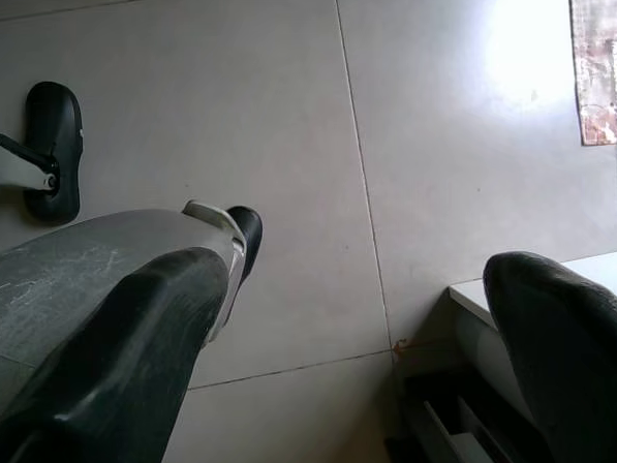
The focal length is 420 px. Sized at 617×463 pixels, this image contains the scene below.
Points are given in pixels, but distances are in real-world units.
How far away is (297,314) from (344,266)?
0.112m

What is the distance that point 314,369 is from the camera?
706mm

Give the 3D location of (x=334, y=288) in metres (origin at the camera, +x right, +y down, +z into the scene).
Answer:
(0.042, 0.094, 0.685)

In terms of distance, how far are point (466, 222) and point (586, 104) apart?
27.0cm

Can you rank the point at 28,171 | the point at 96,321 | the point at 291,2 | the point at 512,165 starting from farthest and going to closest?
the point at 512,165
the point at 291,2
the point at 28,171
the point at 96,321

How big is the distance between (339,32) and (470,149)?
0.275m

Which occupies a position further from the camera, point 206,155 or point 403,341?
point 403,341

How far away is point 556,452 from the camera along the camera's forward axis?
0.077m

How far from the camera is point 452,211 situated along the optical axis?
2.208 ft

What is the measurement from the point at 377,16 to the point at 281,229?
35.9cm

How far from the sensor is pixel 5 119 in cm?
62.1

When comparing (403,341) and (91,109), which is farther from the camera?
(403,341)

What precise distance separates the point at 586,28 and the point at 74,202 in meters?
0.836

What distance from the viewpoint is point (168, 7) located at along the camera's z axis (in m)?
0.610

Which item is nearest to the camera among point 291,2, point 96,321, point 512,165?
point 96,321

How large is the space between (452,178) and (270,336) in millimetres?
392

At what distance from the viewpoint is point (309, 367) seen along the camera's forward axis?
70.4 centimetres

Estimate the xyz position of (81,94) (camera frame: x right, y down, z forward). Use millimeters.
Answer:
(-338, -204, 621)

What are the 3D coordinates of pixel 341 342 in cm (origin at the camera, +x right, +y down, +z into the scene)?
(5.5, 18.5, 70.0)

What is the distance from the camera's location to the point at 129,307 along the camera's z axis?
66 mm

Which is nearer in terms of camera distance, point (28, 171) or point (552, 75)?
point (28, 171)

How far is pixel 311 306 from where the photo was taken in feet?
2.255

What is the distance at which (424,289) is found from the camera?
2.265 feet
